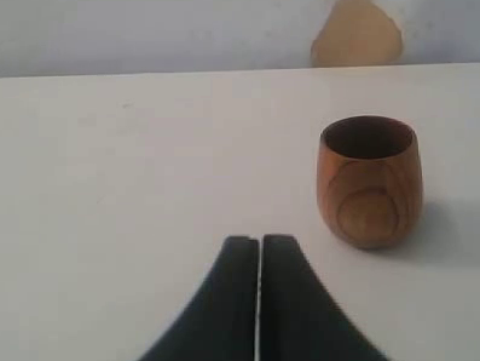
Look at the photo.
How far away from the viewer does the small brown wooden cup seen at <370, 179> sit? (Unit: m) 0.388 metres.
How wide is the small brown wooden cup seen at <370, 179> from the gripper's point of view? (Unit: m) 0.070 metres.
